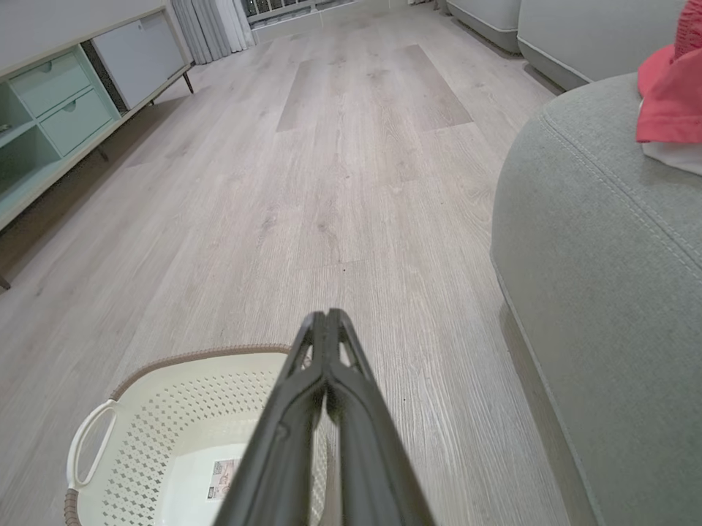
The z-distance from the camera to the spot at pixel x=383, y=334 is 0.67 m.
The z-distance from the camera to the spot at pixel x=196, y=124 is 1.97 m.
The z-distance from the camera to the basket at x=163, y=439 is 0.54 m.
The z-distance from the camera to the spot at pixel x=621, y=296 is 0.28 m.
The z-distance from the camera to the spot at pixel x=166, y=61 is 2.16 m.
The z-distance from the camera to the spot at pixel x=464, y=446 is 0.51 m.
